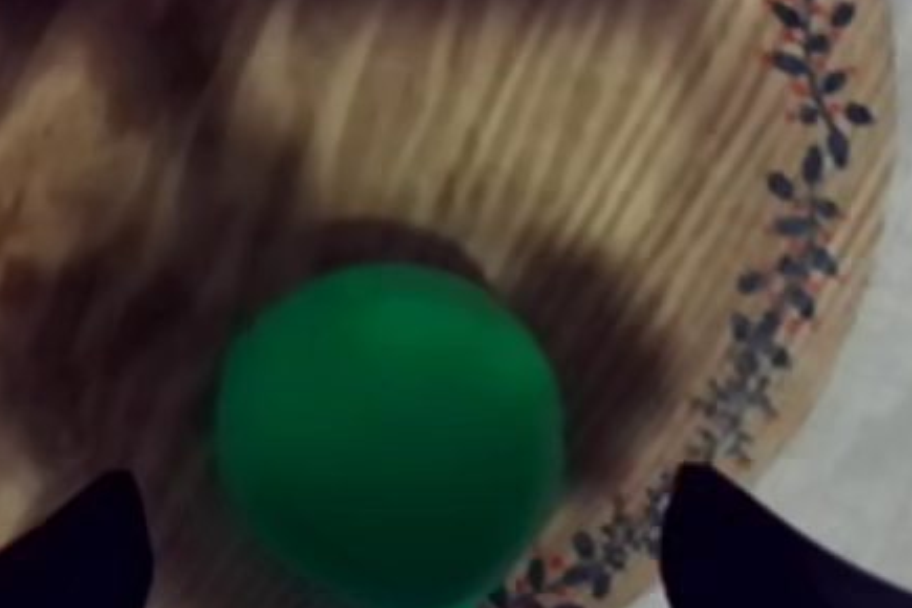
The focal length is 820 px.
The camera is 17 cm above the tabletop.
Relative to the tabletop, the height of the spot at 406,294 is 5 cm.
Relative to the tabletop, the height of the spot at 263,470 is 5 cm.
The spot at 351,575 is 5 cm above the tabletop.
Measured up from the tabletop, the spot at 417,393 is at 6 cm.
